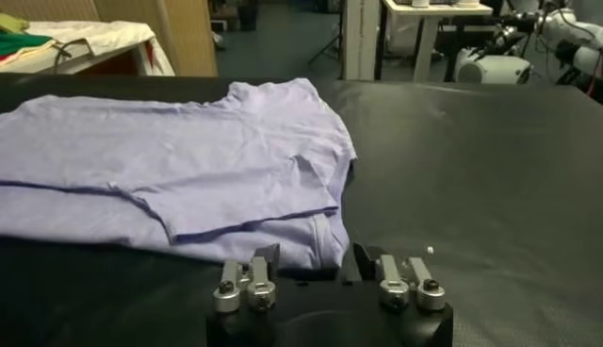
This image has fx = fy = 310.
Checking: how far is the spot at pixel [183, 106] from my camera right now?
50.5 cm

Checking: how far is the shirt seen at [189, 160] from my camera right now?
38.1 cm

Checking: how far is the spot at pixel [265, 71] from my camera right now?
308.5 cm

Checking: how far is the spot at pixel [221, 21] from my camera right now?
440.4 cm

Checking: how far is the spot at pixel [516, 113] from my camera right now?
45.6 cm

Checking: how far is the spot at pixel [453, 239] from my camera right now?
27.0 cm

